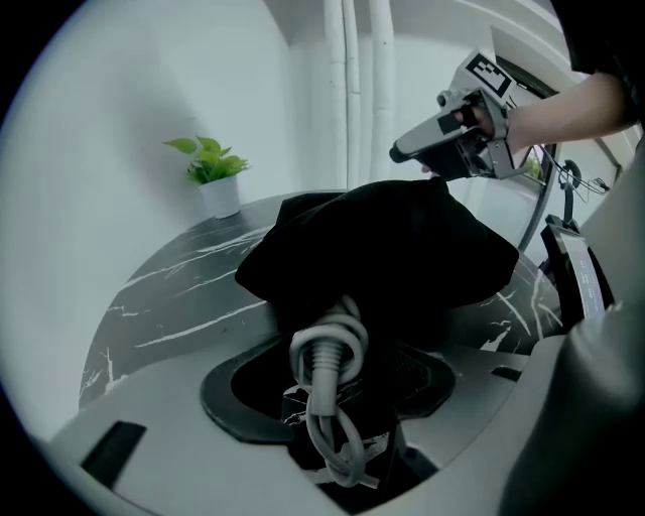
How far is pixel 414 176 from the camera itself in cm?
69.2

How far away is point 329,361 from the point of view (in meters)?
0.070

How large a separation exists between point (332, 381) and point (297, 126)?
0.978 metres

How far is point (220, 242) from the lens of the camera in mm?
251

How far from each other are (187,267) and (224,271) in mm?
83

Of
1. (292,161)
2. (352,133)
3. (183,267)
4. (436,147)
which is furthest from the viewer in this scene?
(292,161)

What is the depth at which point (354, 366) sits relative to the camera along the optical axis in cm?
7.4

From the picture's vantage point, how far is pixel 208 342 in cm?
10.7

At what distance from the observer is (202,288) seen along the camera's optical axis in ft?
0.525

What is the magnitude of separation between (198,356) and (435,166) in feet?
1.105

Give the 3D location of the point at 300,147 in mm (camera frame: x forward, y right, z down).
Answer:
(732, -131, -614)

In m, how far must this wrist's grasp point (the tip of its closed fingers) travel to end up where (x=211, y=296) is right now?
0.144

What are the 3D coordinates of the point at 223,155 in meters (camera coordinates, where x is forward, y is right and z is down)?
(0.288, -0.245, -0.248)

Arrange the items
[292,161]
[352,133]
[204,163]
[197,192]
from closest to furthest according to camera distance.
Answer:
[204,163]
[197,192]
[352,133]
[292,161]

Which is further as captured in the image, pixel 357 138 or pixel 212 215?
pixel 357 138

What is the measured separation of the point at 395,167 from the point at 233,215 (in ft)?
2.540

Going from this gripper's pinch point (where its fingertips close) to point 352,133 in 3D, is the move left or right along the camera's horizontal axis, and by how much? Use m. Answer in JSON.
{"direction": "right", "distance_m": 0.104}

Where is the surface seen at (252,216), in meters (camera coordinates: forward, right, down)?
(0.342, -0.174, -0.102)

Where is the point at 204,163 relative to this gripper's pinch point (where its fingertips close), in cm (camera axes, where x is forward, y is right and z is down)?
(16.4, -29.6, -28.0)

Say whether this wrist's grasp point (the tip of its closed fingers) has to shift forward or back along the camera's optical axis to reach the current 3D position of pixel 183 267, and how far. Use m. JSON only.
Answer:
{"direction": "forward", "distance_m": 0.087}

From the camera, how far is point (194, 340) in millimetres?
107

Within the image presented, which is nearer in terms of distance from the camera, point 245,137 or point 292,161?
point 245,137

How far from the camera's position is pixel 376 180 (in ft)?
1.950

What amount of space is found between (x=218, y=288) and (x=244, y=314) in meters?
0.060

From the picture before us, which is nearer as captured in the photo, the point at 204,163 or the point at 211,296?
the point at 211,296

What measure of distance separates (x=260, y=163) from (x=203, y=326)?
637 mm

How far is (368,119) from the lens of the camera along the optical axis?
1.553ft
